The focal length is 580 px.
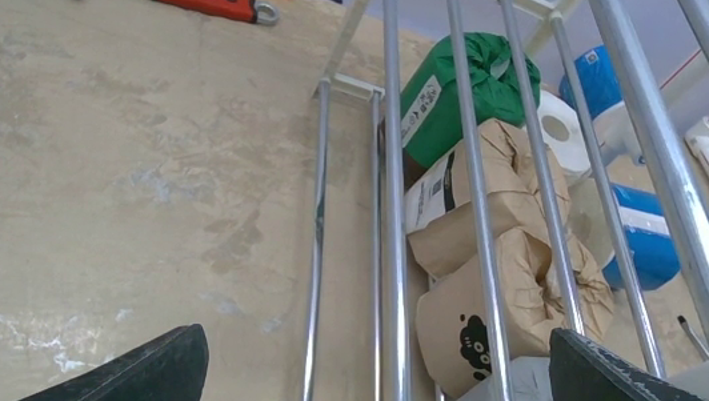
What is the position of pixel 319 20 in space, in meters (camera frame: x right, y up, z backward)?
(-0.040, 0.214, -0.712)

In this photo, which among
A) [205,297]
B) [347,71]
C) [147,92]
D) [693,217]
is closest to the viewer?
[693,217]

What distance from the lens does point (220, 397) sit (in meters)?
0.413

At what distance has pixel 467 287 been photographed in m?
0.424

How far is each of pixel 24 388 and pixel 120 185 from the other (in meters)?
0.172

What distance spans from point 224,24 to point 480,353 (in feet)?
1.457

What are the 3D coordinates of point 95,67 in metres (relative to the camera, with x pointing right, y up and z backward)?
(-0.230, 0.118, -0.544)

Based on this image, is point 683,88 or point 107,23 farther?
point 107,23

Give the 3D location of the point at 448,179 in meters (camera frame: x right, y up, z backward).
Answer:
(0.078, 0.017, -0.471)

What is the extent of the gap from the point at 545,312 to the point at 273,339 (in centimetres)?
21.0

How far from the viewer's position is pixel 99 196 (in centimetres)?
47.1

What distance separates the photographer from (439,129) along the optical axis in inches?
20.38

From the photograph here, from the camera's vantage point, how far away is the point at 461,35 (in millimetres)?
444

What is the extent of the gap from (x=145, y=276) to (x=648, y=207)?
18.84 inches

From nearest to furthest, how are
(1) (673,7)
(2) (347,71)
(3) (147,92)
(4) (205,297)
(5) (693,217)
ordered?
(5) (693,217), (4) (205,297), (3) (147,92), (2) (347,71), (1) (673,7)

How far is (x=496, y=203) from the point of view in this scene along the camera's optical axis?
44.2 cm

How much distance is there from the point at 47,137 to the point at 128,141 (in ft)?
0.195

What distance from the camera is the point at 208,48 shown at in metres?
0.612

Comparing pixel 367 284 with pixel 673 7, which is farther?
pixel 673 7

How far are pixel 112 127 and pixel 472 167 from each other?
1.056 ft

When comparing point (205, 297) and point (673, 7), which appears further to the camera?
point (673, 7)

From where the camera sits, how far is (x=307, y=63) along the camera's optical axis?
65.8 centimetres

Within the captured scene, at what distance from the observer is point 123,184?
48.4 centimetres
